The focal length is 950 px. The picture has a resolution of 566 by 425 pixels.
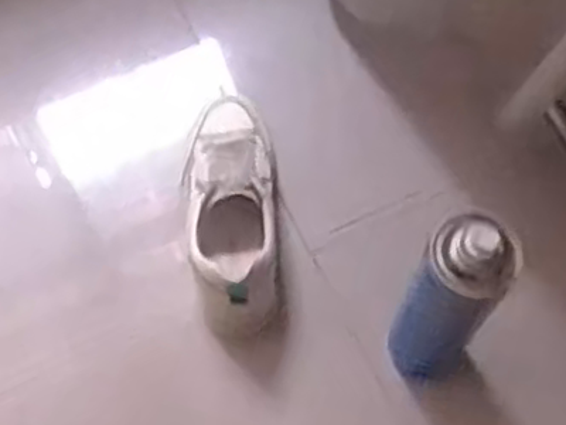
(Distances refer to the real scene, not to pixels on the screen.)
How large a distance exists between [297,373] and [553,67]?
33.9 centimetres

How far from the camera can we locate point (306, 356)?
84.3cm

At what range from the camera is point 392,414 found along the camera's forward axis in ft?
2.753

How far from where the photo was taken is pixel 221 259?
2.744 feet

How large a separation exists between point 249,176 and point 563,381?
34.5 cm

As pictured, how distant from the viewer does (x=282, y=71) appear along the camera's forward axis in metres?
1.189

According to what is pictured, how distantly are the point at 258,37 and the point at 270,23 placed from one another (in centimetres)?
2.3

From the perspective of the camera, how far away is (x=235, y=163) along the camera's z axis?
0.841m

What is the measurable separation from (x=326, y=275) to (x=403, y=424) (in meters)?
0.146

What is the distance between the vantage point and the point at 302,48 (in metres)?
1.185

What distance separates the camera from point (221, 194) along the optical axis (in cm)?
81.7

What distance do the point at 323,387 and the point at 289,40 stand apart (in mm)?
502

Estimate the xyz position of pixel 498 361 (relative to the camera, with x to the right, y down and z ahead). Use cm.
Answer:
(20.3, 14.1, 90.9)

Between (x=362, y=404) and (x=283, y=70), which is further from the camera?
(x=283, y=70)

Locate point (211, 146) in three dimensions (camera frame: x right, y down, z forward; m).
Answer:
(-0.065, -0.060, 0.867)

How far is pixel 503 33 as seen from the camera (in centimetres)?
82.2

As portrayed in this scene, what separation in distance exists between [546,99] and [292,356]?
318mm

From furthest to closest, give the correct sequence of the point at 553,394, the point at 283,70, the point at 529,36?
the point at 283,70
the point at 553,394
the point at 529,36

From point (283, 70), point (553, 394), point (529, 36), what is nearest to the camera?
point (529, 36)

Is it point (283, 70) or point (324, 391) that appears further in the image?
point (283, 70)

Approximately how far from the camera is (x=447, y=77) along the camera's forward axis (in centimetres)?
90.4

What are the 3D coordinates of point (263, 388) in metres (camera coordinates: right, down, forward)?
(-0.017, 0.154, 0.835)
